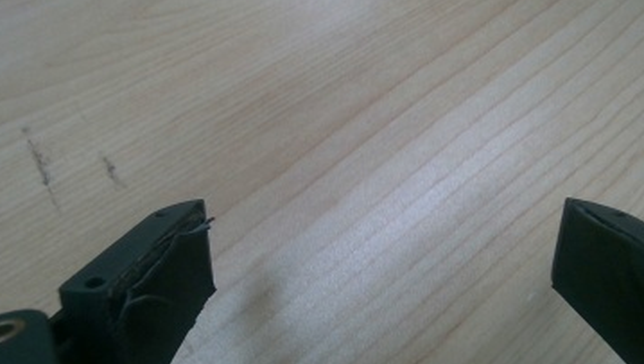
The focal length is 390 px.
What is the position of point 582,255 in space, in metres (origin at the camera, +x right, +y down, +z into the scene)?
(0.055, 0.016, 0.080)

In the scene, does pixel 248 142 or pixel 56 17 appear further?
pixel 56 17

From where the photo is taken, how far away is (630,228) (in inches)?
2.79

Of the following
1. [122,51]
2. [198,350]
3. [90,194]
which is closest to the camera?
[198,350]

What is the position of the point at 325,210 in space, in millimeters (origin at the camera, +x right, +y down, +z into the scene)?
(1, 10, 130)

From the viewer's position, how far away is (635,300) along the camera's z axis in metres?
0.067

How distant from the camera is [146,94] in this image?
158mm

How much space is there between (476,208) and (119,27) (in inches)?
6.55

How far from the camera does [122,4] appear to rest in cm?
18.2

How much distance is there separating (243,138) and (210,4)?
0.073 meters

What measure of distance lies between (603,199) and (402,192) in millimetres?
66

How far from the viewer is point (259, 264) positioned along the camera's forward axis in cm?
12.4

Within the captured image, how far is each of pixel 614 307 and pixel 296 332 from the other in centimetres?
8.0

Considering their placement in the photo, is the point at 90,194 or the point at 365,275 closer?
the point at 365,275

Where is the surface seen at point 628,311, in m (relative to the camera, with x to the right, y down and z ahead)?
(0.057, 0.024, 0.069)

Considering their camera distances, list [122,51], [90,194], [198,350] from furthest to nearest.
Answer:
[122,51], [90,194], [198,350]

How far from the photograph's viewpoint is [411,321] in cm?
11.3

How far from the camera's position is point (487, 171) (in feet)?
0.429

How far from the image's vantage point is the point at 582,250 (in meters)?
0.079

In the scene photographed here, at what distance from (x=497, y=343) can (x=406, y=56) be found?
4.27 inches

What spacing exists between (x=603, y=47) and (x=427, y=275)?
11.7 centimetres

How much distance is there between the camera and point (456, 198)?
0.127 metres

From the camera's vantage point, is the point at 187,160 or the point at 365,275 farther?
the point at 187,160
